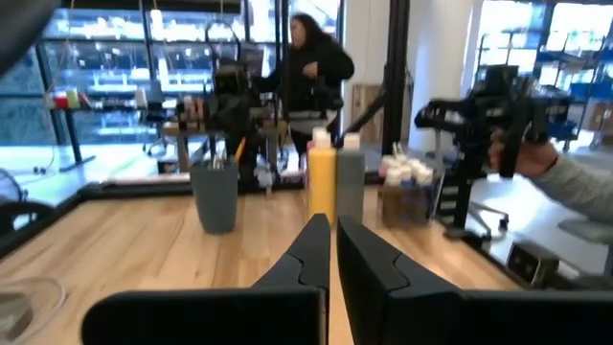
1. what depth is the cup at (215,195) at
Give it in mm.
519 mm
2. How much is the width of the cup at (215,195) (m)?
0.07 m
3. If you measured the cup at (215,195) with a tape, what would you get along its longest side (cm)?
13 cm
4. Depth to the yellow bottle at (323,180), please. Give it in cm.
54 cm
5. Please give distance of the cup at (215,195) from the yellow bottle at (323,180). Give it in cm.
18 cm
